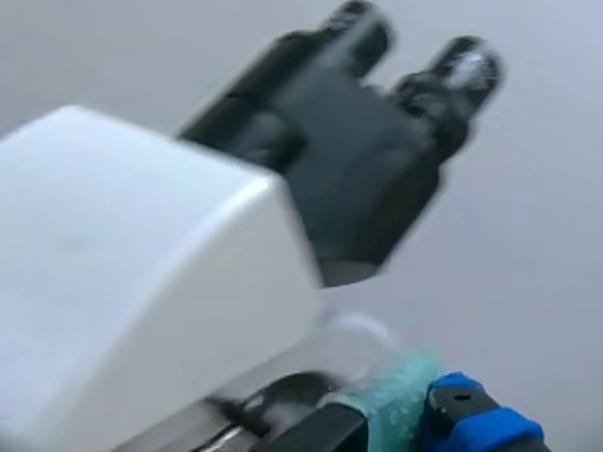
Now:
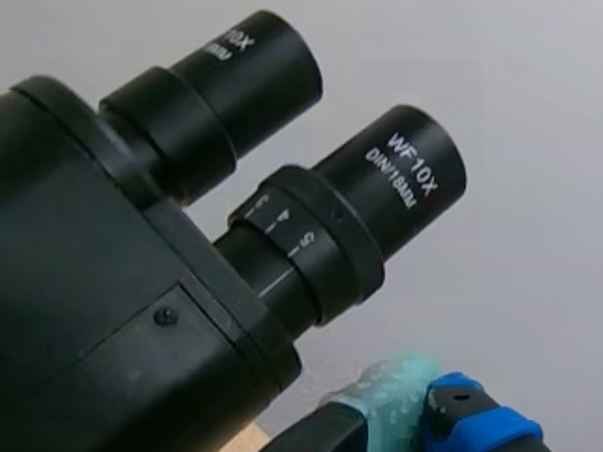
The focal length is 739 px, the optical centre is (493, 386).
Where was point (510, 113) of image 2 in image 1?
hidden
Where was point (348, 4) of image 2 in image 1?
[256, 42]
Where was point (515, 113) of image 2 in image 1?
hidden
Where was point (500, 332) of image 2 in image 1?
[443, 316]
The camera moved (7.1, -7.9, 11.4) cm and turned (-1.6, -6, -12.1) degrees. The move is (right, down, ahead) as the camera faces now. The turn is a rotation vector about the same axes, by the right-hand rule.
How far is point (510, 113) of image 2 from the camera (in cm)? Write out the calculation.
Same point in image 1: hidden, so can't triangulate
Depth ~ 102.7 cm
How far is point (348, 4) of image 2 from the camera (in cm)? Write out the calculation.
Same point in image 1: (256, 42)
Lens distortion: small
With the camera's turn undone = (256, 42) rotated by (1.6, 6, 12.1) degrees = (414, -9)
Shift in x = 414 - 348 = 66 px
Pixels from centre = 414 - 493 = -79 px
Depth = (focal length * move right - pixels from centre * move ahead) / shift = (739 * 7.1 - (-79) * 11.4) / 66 = (5246.9 - (-900.6)) / 66 = 6147.5 / 66 = 93.1 cm
